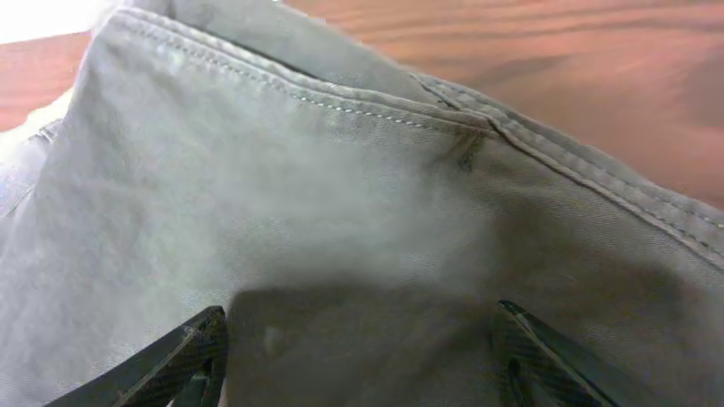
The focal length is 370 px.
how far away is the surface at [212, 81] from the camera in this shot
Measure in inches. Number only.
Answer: 5.5
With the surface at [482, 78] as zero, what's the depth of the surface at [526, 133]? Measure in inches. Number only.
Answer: -0.9
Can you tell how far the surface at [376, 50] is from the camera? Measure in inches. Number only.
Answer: 6.0
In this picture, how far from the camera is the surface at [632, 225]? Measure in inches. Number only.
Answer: 3.9
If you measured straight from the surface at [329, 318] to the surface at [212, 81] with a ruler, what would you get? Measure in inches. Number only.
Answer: 3.8
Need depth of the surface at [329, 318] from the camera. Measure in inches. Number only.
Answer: 4.2
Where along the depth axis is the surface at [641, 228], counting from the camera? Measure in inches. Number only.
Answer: 3.9
